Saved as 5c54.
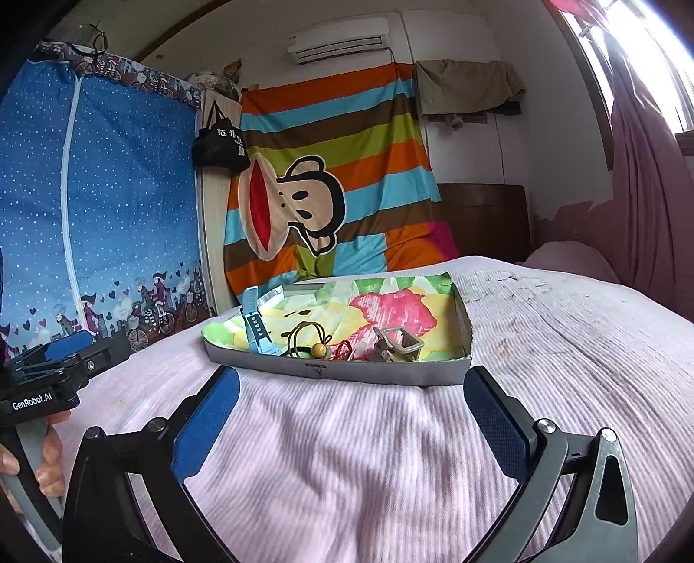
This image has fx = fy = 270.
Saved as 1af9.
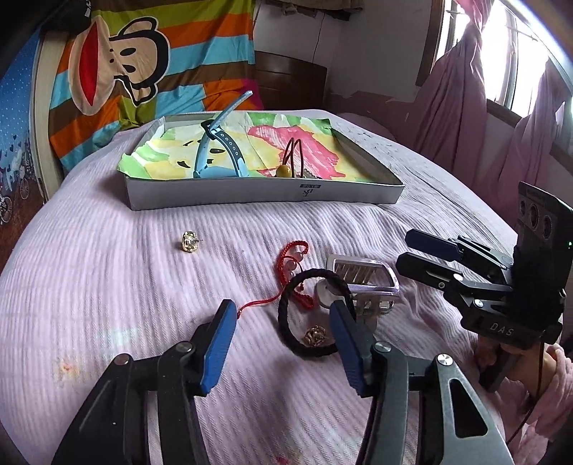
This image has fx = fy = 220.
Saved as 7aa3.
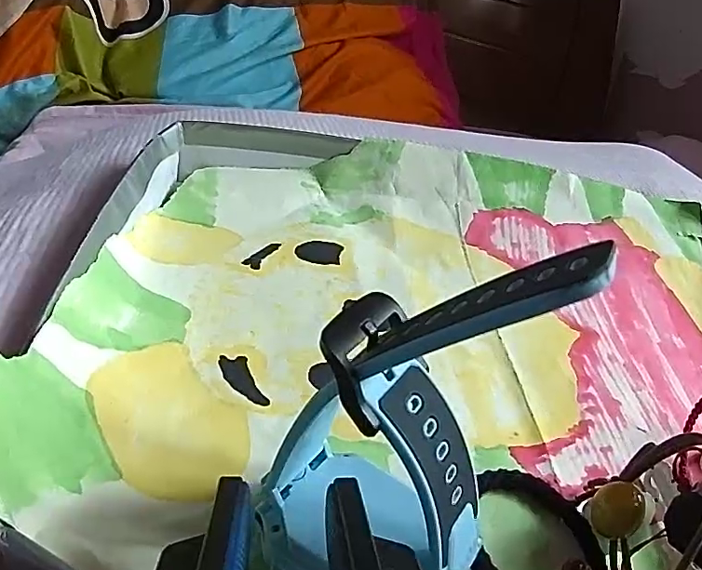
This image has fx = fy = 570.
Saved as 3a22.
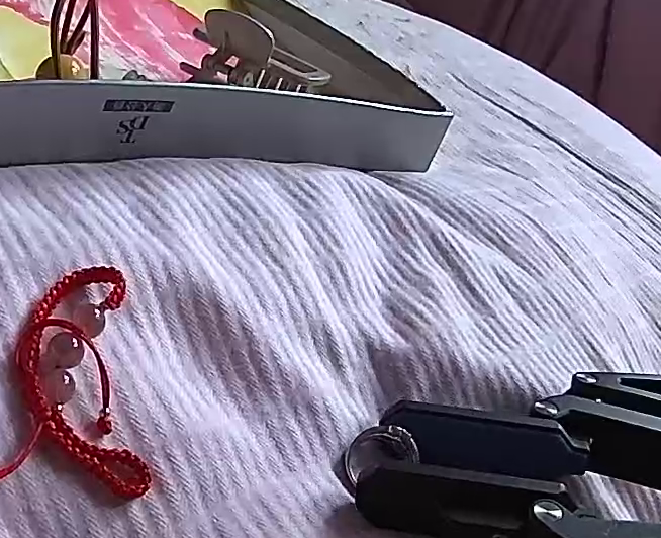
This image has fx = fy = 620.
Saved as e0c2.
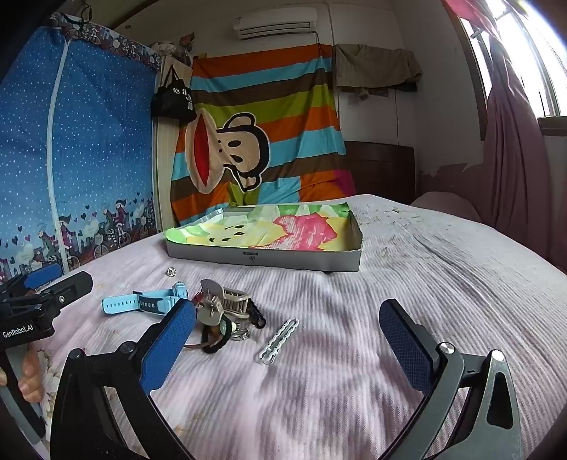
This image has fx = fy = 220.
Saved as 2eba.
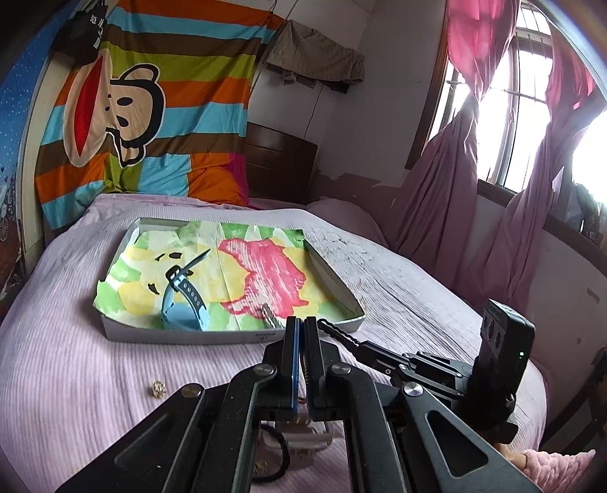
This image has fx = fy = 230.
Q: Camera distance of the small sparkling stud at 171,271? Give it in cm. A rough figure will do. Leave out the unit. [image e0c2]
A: 30
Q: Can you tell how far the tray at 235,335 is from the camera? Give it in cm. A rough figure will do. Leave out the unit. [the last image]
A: 23
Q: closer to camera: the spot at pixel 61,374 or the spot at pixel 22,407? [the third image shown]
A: spot at pixel 22,407
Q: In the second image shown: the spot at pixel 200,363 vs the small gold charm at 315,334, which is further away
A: small gold charm at 315,334
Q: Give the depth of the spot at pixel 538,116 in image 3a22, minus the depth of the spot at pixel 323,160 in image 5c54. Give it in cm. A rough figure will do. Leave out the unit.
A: -118
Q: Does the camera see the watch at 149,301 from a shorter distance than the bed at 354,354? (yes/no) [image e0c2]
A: no
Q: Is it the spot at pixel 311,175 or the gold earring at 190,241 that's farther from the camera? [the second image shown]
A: spot at pixel 311,175
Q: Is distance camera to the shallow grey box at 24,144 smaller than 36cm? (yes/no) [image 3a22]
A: yes
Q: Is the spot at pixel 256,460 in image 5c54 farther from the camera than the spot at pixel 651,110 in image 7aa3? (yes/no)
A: no
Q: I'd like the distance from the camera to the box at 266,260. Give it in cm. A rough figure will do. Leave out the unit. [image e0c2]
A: 32
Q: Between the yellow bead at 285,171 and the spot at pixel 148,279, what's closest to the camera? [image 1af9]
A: spot at pixel 148,279
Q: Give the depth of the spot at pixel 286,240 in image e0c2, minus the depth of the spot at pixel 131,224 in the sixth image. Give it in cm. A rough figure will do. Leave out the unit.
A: 13
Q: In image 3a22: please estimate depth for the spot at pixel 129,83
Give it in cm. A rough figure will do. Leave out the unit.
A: 18
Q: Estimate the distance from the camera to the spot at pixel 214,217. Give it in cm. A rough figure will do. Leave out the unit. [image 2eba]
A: 49
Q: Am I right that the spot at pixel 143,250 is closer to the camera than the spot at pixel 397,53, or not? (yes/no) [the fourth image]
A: yes
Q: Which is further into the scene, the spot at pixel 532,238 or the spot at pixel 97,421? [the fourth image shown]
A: spot at pixel 532,238
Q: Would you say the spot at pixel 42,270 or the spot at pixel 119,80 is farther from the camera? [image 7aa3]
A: spot at pixel 119,80
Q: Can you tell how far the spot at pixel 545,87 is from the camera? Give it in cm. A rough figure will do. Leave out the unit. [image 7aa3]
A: 157
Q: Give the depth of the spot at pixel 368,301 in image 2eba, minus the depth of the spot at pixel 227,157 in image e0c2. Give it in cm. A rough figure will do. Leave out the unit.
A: -107
